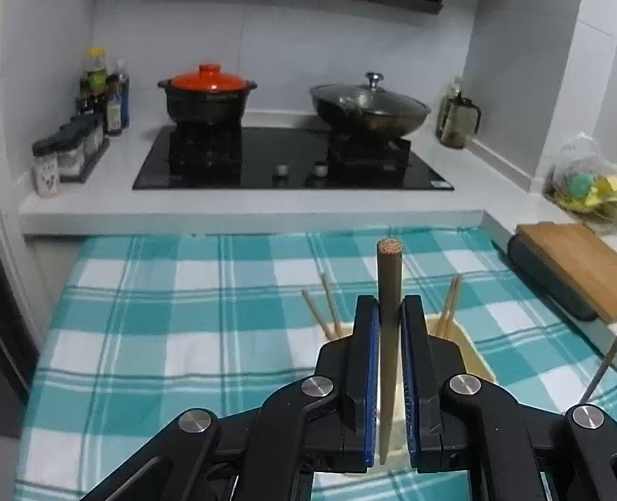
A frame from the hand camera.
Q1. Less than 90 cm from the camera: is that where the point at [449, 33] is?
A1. No

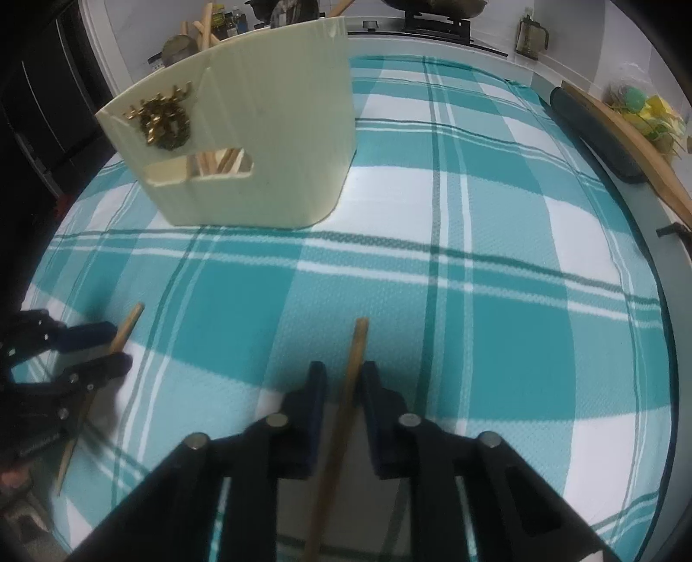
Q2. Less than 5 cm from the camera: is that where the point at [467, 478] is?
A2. No

